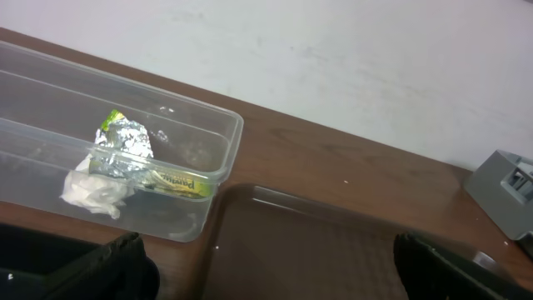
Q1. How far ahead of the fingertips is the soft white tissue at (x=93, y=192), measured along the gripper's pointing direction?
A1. 13.9 cm

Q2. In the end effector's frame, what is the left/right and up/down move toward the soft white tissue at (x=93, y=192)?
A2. left by 16.5 cm, down by 7.4 cm

